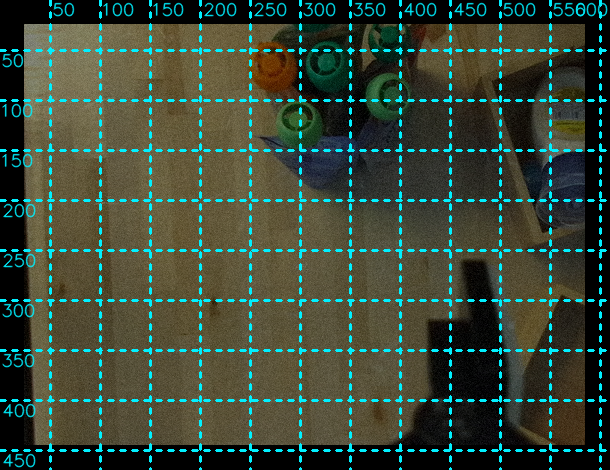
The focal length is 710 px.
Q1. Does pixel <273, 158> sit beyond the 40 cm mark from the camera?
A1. Yes

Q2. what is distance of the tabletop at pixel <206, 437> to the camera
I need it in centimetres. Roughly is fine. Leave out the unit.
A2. 64

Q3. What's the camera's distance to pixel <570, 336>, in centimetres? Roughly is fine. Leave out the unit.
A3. 60

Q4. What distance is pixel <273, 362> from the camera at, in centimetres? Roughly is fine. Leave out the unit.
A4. 64

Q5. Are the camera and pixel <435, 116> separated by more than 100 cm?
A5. No

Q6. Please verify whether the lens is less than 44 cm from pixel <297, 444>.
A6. No

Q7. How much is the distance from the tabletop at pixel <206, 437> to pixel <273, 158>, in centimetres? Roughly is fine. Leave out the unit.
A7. 25

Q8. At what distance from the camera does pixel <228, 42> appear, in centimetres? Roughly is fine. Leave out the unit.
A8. 67

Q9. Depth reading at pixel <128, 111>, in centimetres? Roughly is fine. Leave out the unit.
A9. 67

